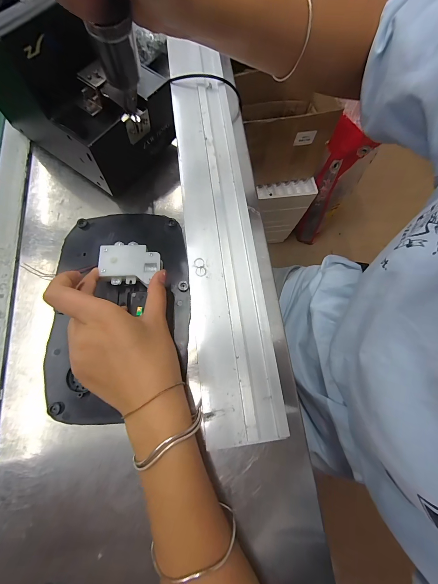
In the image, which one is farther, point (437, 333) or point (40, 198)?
point (40, 198)

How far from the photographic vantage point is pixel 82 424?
0.237m

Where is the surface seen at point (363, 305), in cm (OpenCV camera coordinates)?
(13.6, 1.3, 23.6)

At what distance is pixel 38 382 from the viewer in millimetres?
247

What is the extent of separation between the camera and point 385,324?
0.206 meters

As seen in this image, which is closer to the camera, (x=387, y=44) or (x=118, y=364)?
(x=118, y=364)

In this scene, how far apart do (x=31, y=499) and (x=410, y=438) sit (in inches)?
12.45

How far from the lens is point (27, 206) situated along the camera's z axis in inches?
12.32

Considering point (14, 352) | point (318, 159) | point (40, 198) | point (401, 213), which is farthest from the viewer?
point (401, 213)

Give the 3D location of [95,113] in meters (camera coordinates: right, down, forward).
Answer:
(-0.127, -0.185, 0.258)

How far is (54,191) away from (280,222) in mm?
821

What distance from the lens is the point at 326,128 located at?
2.268ft

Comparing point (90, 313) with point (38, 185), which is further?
point (38, 185)

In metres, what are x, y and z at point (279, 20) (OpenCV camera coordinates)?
(0.051, -0.227, 0.207)

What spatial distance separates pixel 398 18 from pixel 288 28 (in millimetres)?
91

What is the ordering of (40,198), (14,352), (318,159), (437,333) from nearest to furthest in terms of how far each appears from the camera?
(437,333), (14,352), (40,198), (318,159)

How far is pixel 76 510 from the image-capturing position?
224 millimetres

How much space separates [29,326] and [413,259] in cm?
36.0

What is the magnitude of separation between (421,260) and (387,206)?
4.064 feet

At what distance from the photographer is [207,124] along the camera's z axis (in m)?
0.328

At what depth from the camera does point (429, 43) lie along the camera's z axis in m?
0.184

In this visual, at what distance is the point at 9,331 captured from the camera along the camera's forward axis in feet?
0.889

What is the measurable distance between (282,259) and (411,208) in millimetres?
649
